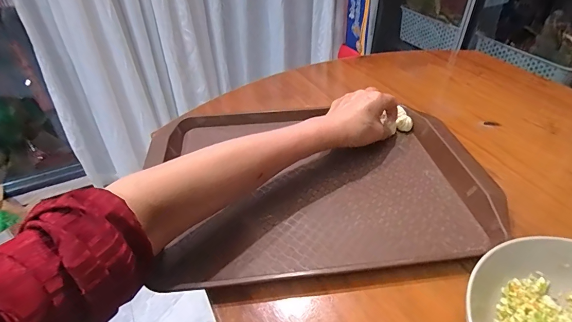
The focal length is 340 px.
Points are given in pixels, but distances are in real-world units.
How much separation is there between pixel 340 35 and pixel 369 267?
1608 millimetres

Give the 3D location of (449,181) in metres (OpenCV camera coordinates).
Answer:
(0.213, 0.026, 0.442)

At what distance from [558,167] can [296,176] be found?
377 millimetres

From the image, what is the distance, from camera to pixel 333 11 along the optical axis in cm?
169.2

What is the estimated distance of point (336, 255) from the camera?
0.360 metres

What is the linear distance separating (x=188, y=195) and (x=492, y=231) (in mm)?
325

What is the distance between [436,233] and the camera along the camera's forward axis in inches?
14.96

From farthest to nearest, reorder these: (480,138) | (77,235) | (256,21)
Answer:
(256,21) → (480,138) → (77,235)

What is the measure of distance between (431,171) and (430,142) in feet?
0.182

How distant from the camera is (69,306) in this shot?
0.211 metres

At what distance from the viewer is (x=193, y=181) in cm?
30.7

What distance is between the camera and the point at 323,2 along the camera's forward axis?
1.663 meters

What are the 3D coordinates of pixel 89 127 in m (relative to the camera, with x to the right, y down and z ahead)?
(-0.804, -0.136, 1.391)

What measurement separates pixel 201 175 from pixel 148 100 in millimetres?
1344

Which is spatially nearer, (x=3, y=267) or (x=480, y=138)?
(x=3, y=267)

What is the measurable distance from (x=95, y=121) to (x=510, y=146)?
1.436 m

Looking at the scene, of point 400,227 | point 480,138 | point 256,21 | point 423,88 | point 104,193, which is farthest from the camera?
point 256,21

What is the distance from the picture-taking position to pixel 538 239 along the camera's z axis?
0.309 m

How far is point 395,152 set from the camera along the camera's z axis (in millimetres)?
493

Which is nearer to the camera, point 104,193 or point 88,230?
point 88,230

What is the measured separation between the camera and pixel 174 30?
4.508 feet

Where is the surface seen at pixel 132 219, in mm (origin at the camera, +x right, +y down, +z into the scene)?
(-117, 45, 260)

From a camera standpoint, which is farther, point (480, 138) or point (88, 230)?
point (480, 138)
